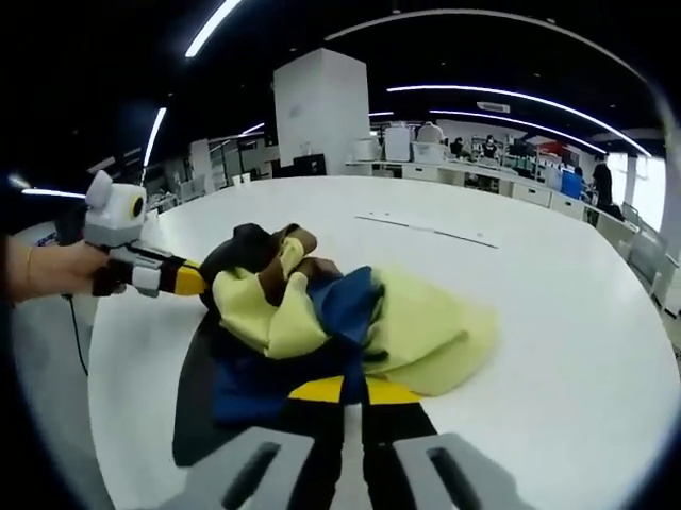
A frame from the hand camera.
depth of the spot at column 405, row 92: 4.22 m
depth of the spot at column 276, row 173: 2.82 m
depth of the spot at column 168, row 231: 0.61 m
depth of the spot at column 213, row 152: 4.72 m
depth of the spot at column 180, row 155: 4.03 m
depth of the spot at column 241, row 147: 5.09 m
